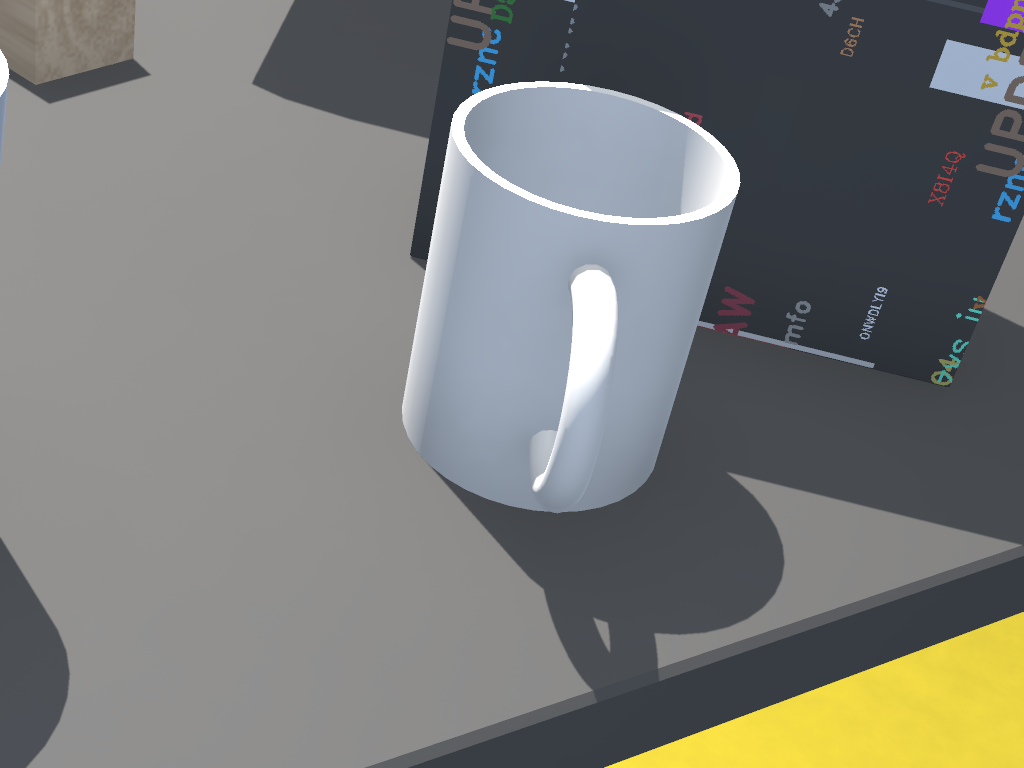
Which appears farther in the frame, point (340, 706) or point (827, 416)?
point (827, 416)

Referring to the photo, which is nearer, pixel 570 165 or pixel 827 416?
pixel 570 165

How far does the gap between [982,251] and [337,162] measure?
210mm

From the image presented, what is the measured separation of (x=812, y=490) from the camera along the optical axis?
0.409 m

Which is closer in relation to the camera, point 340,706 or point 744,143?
point 340,706

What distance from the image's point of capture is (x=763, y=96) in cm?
42.0

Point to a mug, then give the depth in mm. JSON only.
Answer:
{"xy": [550, 265], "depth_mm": 341}

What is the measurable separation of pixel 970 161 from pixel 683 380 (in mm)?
100

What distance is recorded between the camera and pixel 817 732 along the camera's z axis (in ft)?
4.987

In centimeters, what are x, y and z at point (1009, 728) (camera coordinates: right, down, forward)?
(51.6, 35.8, 157.4)

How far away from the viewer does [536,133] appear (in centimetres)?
39.2

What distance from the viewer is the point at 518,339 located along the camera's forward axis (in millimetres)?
354

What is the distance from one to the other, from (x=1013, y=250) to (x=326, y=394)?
276mm

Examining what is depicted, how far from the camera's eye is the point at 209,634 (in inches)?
12.91

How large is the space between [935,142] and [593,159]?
0.099 m

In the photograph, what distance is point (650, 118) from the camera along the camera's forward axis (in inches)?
15.23

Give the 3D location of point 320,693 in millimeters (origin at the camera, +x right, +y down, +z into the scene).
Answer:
(-40, 65, 320)

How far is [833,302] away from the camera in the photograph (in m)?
0.453
